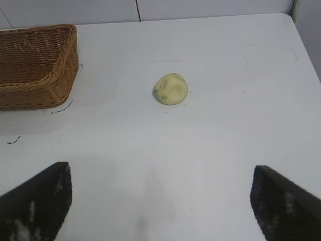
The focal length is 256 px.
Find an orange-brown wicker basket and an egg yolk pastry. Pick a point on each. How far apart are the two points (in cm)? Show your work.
Orange-brown wicker basket: at (30, 90), depth ~ 44.6 cm
Egg yolk pastry: at (170, 89), depth ~ 48.0 cm
Gap in the image plane ~ 24.2 cm
Depth gap = 48.0 - 44.6 = 3.4 cm
Distance = sqrt(gap in the image plane**2 + depth gap**2) = sqrt(24.2**2 + 3.4**2) = 24.4 cm
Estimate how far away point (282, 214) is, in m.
0.096
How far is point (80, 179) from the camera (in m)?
0.410
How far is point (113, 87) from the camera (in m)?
0.545
